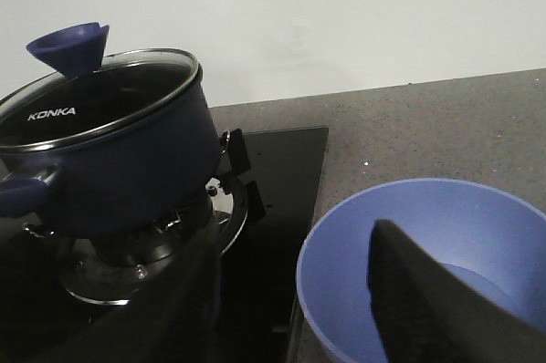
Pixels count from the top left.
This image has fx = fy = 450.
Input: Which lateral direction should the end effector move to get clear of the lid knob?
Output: right
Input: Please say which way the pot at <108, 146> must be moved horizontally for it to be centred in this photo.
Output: right
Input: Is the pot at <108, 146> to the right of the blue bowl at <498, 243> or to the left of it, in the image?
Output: left
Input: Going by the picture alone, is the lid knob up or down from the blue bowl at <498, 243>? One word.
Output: up
